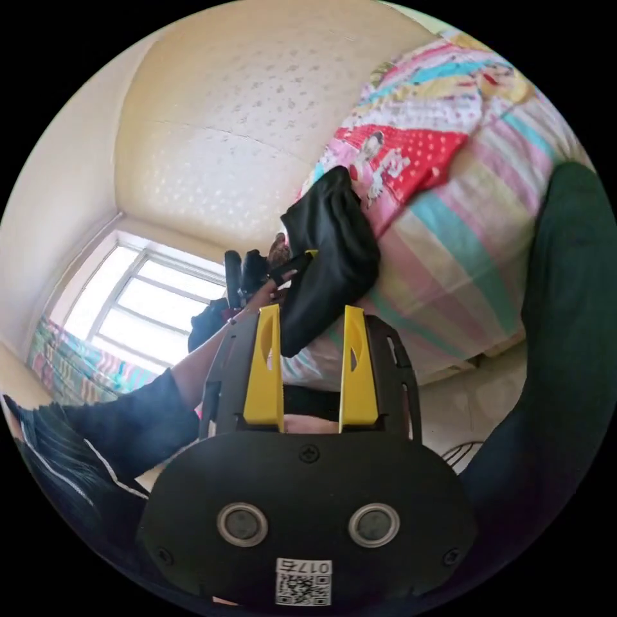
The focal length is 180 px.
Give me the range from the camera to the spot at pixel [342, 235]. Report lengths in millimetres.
222

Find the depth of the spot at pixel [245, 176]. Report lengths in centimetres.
133.7

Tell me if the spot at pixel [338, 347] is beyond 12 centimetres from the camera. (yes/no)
Yes.

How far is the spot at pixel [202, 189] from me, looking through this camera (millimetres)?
1405

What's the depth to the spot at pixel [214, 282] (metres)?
2.009

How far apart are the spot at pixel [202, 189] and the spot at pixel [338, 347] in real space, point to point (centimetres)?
208.7

